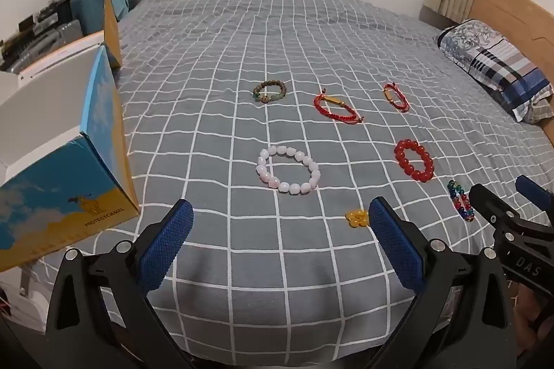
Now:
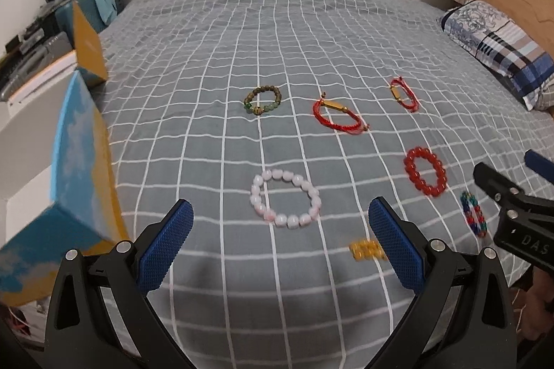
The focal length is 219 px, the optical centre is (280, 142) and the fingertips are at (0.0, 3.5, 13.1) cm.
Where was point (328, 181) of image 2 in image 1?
[326, 159]
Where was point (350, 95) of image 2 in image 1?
[347, 93]
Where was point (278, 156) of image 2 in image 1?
[282, 136]
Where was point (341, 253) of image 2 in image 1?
[338, 219]
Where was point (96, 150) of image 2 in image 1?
[114, 118]
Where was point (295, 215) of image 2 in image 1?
[297, 183]
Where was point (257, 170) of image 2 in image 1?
[264, 146]
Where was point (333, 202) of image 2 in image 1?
[330, 176]
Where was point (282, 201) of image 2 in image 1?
[285, 172]
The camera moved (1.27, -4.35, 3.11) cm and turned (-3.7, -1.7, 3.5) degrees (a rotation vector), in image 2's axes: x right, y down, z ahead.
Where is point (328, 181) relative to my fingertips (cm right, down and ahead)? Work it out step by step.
Match in image 1: (326, 159)
Lens distortion: small
Corrected for the turn = (326, 159) rotated by (3.7, 1.7, -3.5) degrees = (333, 142)
Shift in y = 142 - 181 = -39 px
Pixels from centre = 142 - 142 = 0 px
Depth = (focal length * move down - pixels from centre * move ahead) / shift = (219 * (-4.35) - 0 * 3.11) / (-39) = (-952.65 - 0) / (-39) = -952.65 / (-39) = 24.4 cm
Right of the camera ≈ 5.5 cm
Down from the camera ≈ 4.4 cm
Offset = (right, down, depth) - fingertips = (5.5, 4.4, 24.4) - (0.0, 3.5, 13.1) = (5.5, 0.9, 11.3) cm
Would closing now pinch that exact spot? no
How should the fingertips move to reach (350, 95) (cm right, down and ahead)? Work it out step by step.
Match in image 1: (347, 93)
Lens distortion: small
Corrected for the turn = (347, 93) rotated by (3.7, 1.7, -3.5) degrees = (352, 73)
Shift in y = 73 - 95 = -22 px
Pixels from centre = 73 - 142 = -69 px
Depth = (focal length * move down - pixels from centre * move ahead) / shift = (219 * (-4.35) - (-69) * 3.11) / (-22) = (-952.65 - (-214.59)) / (-22) = -738.06 / (-22) = 33.5 cm
Right of the camera ≈ 11.3 cm
Down from the camera ≈ -7.7 cm
Offset = (right, down, depth) - fingertips = (11.3, -7.7, 33.5) - (0.0, 3.5, 13.1) = (11.3, -11.2, 20.4) cm
Would closing now pinch that exact spot? no
